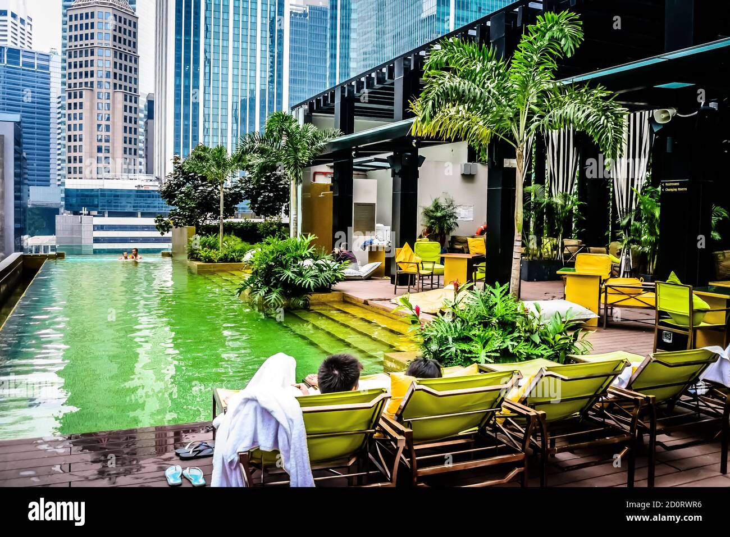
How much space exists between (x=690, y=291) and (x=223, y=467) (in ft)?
17.4

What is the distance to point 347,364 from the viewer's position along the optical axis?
10.9 ft

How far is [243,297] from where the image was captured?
12.8 meters

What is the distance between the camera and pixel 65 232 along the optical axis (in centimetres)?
2647

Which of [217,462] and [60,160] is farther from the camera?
[60,160]

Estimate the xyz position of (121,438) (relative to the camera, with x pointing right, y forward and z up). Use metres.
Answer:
(-1.72, 4.15, -1.20)

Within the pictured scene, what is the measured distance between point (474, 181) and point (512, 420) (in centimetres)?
1690

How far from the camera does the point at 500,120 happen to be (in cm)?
734

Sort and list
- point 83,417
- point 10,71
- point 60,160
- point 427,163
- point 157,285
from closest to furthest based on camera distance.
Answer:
point 83,417 → point 10,71 → point 60,160 → point 157,285 → point 427,163

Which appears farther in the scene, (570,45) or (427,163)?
(427,163)

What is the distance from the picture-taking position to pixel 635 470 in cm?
352

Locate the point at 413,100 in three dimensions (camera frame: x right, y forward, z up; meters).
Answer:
(1.12, 13.71, 3.92)

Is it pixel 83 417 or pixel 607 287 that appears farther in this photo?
pixel 607 287

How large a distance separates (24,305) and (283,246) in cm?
537

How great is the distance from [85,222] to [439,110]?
931 inches

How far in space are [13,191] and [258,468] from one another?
1227 inches

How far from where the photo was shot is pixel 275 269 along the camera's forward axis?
11289mm

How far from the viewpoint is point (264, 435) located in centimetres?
275

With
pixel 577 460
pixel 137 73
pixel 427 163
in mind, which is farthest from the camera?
pixel 427 163

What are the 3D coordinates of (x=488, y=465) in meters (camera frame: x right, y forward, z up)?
(0.66, 3.14, -1.05)

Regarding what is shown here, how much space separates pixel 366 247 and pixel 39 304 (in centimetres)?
836

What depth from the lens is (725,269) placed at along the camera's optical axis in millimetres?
9203
